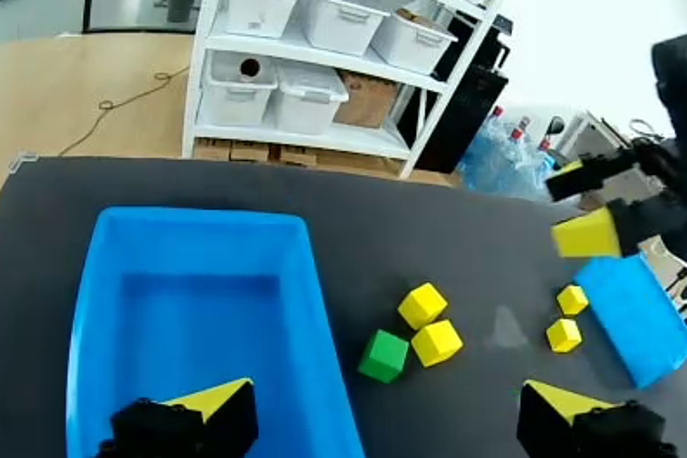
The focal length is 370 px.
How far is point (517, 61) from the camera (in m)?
2.107
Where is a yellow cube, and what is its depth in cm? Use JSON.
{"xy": [436, 340], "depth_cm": 31.8}
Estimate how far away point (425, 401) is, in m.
0.303
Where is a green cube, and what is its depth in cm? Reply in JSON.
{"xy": [382, 361], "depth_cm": 28.5}
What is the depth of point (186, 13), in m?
2.043
